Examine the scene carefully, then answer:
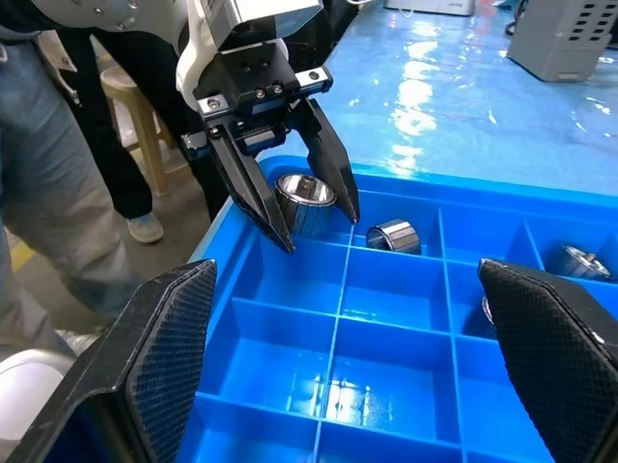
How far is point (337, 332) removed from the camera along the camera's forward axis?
0.189 meters

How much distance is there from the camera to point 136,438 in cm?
6.0

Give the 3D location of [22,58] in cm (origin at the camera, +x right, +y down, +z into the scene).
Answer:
(-38.1, -23.6, 51.9)

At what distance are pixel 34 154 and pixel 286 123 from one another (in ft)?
1.787

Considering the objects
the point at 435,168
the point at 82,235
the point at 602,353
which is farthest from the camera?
the point at 82,235

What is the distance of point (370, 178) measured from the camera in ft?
0.783

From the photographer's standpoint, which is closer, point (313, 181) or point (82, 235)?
point (313, 181)

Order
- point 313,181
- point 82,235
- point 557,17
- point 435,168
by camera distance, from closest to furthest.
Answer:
point 313,181
point 435,168
point 557,17
point 82,235

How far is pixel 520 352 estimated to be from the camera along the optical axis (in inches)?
3.28

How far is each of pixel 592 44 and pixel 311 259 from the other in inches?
21.88

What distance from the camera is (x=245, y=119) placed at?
0.208 meters

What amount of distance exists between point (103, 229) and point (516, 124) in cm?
75.6

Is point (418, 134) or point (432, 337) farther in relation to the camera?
point (418, 134)

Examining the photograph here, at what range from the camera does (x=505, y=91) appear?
1.681ft

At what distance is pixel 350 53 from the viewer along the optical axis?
2.028 feet

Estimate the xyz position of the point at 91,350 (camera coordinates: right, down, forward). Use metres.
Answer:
(-0.035, 0.020, 0.063)

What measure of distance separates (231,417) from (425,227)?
162 millimetres

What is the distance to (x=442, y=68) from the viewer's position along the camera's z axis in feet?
1.900

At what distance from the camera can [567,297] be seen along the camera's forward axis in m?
0.072

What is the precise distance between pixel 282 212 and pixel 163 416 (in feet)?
0.480

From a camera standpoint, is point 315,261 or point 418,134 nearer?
point 315,261

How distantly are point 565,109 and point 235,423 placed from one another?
528mm

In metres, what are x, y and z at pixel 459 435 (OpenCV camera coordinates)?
(0.061, 0.079, 0.145)
